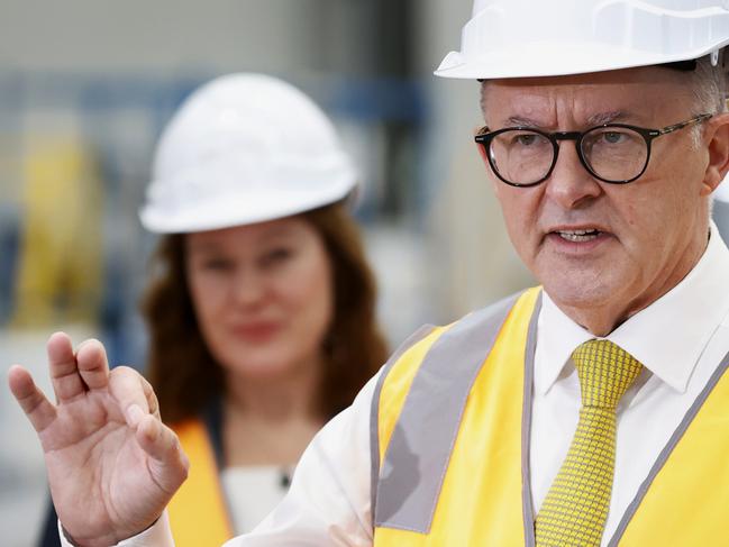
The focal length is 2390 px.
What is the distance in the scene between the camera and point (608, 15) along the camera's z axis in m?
3.06

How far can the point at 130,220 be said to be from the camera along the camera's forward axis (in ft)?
37.3

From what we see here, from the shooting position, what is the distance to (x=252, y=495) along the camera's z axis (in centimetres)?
539

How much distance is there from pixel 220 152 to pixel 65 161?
5658 millimetres

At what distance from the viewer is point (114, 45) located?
17.9 m

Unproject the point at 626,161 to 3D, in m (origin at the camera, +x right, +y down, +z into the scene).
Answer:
(0.33, -0.14, 2.99)

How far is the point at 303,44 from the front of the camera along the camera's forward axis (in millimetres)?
19190

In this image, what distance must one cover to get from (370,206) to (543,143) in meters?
9.69

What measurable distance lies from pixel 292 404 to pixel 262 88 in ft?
2.67

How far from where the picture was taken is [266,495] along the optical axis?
540 cm

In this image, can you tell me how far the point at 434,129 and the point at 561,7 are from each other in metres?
9.87

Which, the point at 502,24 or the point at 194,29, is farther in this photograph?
the point at 194,29

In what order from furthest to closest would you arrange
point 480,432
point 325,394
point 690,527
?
point 325,394
point 480,432
point 690,527

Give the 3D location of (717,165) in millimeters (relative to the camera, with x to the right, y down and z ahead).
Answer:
(470, -144, 3187)

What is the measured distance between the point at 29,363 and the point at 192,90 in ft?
8.19

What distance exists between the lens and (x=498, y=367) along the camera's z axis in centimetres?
347

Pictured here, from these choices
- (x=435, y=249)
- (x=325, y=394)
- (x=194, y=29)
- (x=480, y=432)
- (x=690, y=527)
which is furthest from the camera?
(x=194, y=29)

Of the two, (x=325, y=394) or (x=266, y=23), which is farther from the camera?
(x=266, y=23)

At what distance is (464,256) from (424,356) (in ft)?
28.1

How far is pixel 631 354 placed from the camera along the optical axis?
3146 millimetres

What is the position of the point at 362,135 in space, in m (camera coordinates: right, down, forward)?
(-0.01, -0.72, 12.43)

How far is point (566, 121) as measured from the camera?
3.03m

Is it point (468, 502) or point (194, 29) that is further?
point (194, 29)
